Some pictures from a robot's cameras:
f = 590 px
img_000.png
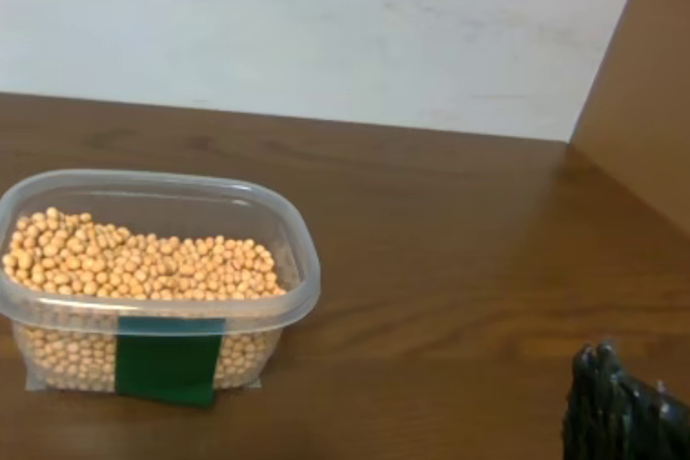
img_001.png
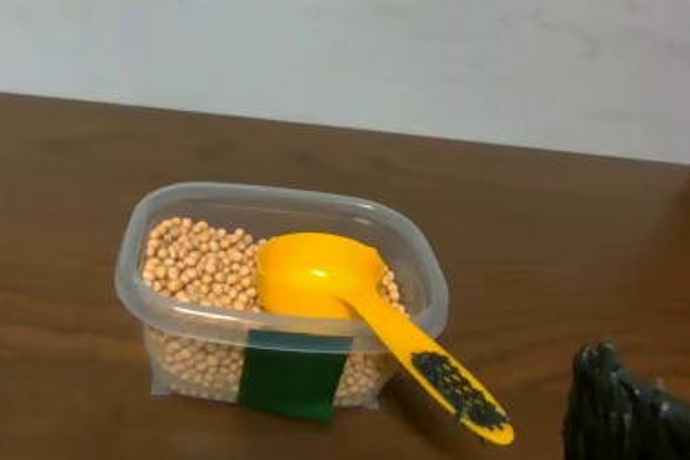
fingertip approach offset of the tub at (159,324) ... 137 mm.
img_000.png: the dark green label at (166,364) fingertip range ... 190 mm.
